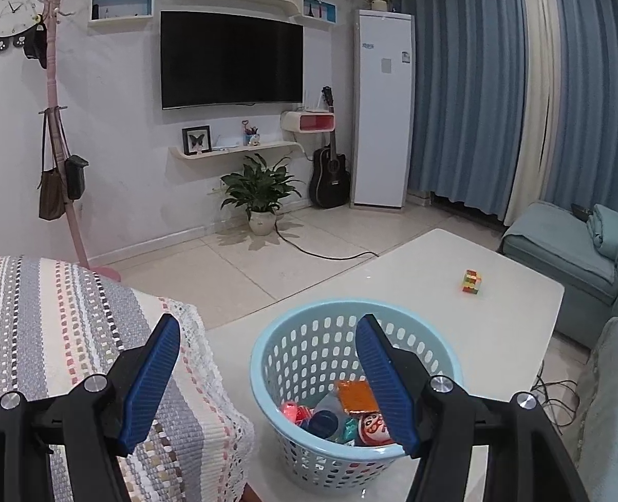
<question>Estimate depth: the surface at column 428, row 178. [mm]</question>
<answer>~2614 mm</answer>
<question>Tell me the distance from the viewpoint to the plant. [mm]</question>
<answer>~1952 mm</answer>
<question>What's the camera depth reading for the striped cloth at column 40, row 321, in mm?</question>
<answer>~249 mm</answer>
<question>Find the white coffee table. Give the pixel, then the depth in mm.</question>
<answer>column 503, row 316, 815 mm</answer>
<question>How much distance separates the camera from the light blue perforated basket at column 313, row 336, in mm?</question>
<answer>~470 mm</answer>
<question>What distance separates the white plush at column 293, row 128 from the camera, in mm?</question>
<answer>not found</answer>
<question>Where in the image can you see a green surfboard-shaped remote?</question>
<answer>not in frame</answer>
